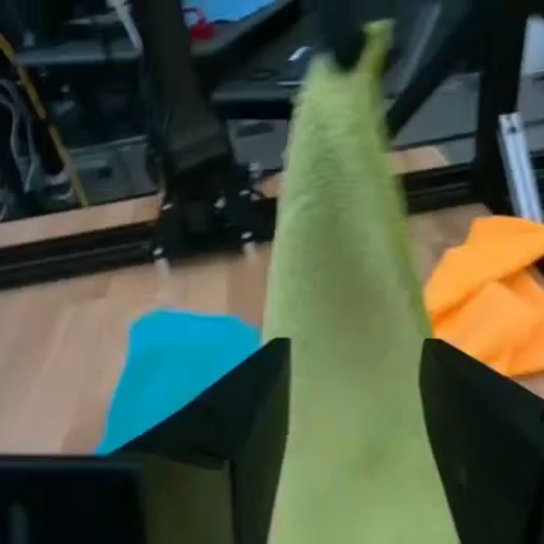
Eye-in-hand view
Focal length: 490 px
From which side should air be blown at the blue cloth at 188,346 to move it toward the photo's middle, left or right?
Answer: Left.
Suppose you trimmed away the left half of the picture. Would most of the blue cloth at 188,346 remain?
Answer: No.
